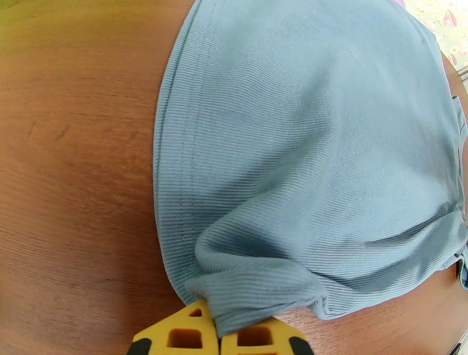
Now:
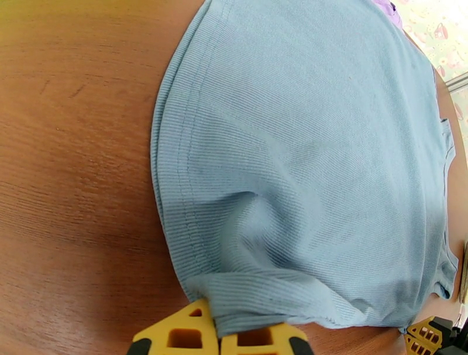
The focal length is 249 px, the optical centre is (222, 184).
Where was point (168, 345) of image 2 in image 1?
on the gripper
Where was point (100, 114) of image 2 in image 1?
[87, 156]
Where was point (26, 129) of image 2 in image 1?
[18, 176]
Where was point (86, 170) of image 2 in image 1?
[79, 217]
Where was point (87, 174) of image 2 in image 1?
[80, 221]
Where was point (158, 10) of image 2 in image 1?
[142, 30]
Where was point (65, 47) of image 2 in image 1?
[48, 83]
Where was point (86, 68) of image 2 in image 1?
[70, 106]
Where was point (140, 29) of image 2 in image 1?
[123, 55]
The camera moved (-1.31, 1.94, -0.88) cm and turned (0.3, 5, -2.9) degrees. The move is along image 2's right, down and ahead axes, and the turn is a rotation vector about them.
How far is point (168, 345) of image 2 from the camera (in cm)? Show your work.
In image 1: it moves with the camera, so can't triangulate
Depth by eye ≈ 6.1 cm
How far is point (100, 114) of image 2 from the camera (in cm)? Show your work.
In image 1: (87, 156)
Lens distortion: too large to triangulate
Depth by eye ≈ 11.2 cm
